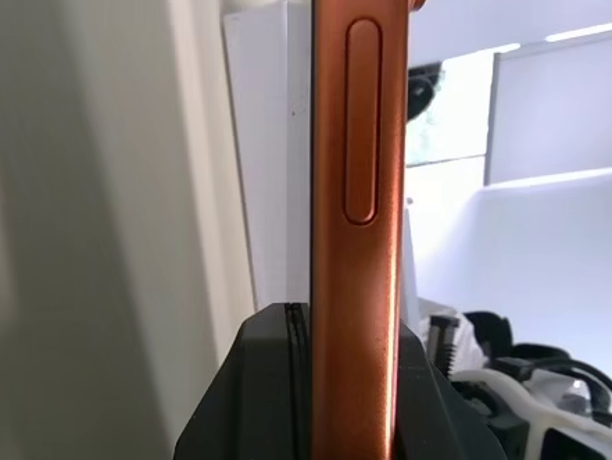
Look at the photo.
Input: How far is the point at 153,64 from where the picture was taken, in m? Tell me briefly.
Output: Roughly 0.167 meters from the viewpoint.
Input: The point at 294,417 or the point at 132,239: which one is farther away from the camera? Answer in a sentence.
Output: The point at 132,239 is farther.
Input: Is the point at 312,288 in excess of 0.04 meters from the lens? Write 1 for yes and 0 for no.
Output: 1
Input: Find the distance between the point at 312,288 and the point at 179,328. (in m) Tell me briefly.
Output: 0.112 meters
